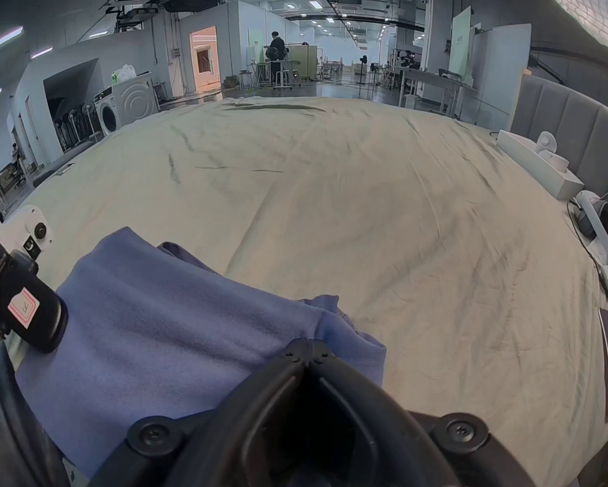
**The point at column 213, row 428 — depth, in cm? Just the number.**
4.4

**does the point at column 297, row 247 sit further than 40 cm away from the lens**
No.

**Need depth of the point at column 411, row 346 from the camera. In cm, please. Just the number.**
13.0

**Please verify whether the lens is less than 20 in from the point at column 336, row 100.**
No.

